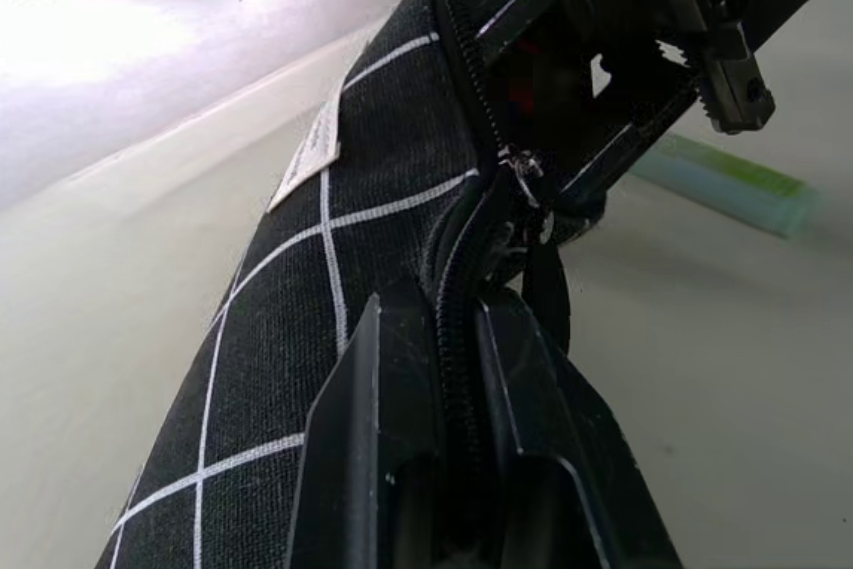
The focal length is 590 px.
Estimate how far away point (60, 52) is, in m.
0.41
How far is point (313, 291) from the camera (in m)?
0.11
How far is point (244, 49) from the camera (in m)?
0.40
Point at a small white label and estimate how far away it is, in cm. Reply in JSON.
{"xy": [308, 157], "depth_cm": 14.2}
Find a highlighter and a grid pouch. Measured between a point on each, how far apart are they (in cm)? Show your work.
Highlighter: pixel (731, 182), depth: about 23.2 cm
Grid pouch: pixel (346, 285), depth: about 11.1 cm
Difference across the image: about 14.9 cm
Depth difference = 23.2 - 11.1 = 12.1 cm
Distance = sqrt(difference across the image^2 + depth difference^2) = sqrt(14.9^2 + 12.1^2) = 19.2 cm
